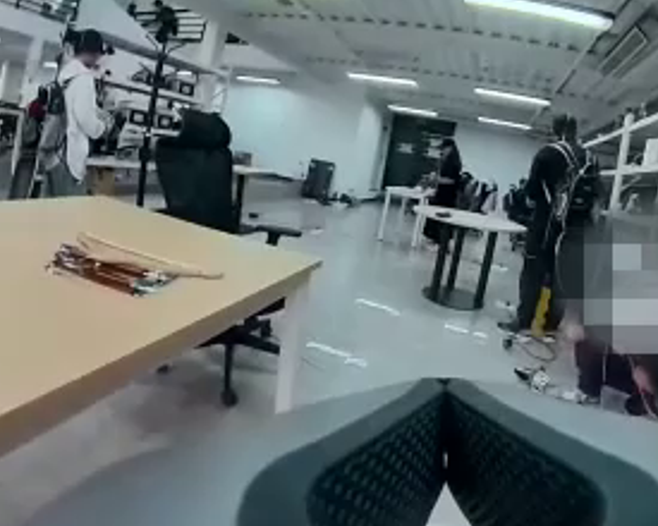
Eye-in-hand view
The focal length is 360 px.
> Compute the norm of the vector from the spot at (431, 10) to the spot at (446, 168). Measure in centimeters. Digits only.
181.1
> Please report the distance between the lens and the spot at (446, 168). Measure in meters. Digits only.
3.797
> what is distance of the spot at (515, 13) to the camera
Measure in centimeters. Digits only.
271.7
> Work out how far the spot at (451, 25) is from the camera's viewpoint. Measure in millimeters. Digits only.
3478
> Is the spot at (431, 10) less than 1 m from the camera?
No
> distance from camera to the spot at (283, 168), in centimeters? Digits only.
519.7
